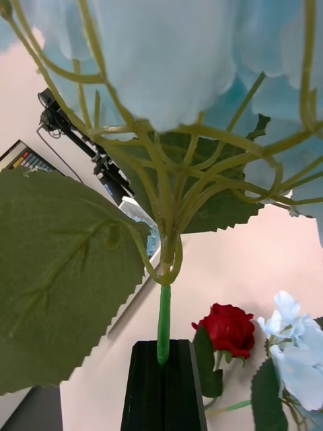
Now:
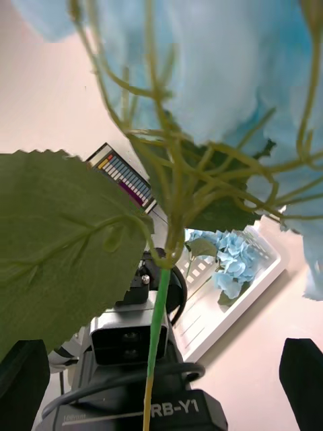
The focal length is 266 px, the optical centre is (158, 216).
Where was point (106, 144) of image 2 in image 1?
[20, 141]
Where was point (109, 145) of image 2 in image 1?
[23, 142]
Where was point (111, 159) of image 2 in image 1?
[27, 156]
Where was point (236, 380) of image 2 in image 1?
[143, 330]
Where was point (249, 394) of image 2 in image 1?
[151, 336]
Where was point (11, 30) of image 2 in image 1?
out of view
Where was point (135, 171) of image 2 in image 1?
[55, 167]
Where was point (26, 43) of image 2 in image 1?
out of view
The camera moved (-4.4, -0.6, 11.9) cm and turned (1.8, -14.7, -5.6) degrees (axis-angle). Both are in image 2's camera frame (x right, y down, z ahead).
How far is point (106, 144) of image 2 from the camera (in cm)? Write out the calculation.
In image 1: (20, 141)
Lens distortion: small
Without the rotation = (20, 141) rotated by (-1.8, 14.7, 5.6) degrees = (105, 147)
Shift in y = 147 − 144 = 3 px, too small to triangulate
Estimated depth ≈ 215.5 cm
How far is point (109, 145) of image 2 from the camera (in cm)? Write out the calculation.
In image 1: (23, 142)
Lens distortion: small
Without the rotation = (23, 142) rotated by (-1.8, 14.7, 5.6) degrees = (108, 148)
Shift in y = 148 − 145 = 3 px, too small to triangulate
Estimated depth ≈ 214.6 cm
